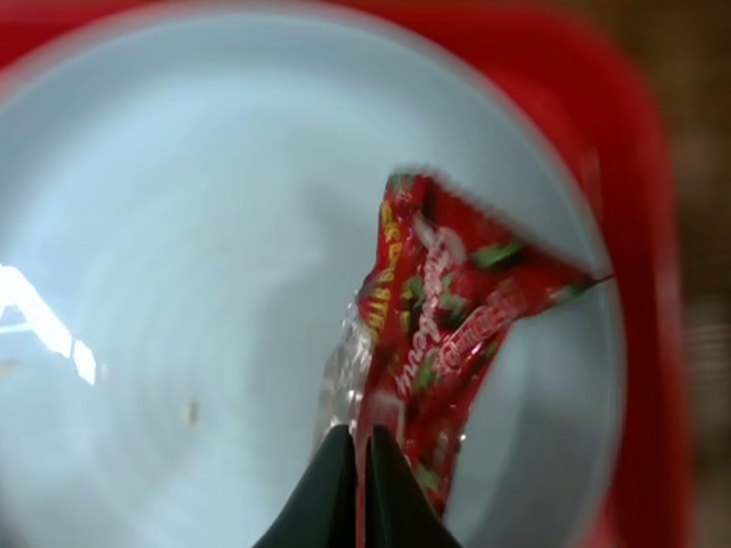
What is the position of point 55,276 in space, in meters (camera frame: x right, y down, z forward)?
(-0.079, 0.001, 0.125)

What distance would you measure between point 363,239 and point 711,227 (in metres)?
0.115

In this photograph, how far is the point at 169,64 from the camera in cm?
12.7

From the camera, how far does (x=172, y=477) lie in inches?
5.12

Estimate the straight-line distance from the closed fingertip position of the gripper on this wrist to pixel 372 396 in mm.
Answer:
17

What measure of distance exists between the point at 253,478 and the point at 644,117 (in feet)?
0.485

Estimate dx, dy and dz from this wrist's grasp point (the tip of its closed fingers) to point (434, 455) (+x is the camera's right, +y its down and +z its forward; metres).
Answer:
(0.018, 0.010, 0.024)

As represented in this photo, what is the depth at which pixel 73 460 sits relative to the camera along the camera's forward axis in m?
0.126

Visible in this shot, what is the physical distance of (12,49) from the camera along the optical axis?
12.3 cm

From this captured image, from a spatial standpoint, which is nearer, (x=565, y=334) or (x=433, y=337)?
(x=433, y=337)

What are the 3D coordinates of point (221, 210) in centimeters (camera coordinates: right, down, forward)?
(-3.8, -1.7, 13.2)

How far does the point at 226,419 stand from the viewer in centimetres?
13.2

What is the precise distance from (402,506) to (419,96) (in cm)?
10.7

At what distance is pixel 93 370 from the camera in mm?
127

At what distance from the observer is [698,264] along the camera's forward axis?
6.22 inches

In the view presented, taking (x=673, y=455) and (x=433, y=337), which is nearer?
(x=433, y=337)

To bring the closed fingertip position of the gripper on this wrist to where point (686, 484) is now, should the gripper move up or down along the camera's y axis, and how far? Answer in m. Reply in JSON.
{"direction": "down", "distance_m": 0.026}

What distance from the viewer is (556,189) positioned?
139mm

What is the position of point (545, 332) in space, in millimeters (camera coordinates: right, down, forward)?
(50, 16, 137)

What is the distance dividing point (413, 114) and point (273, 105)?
0.126 ft

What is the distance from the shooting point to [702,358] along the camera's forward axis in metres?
0.158

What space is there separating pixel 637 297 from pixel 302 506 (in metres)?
0.119

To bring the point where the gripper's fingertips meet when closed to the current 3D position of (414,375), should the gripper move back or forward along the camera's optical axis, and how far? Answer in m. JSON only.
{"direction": "forward", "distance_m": 0.019}

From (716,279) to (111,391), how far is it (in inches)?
7.28
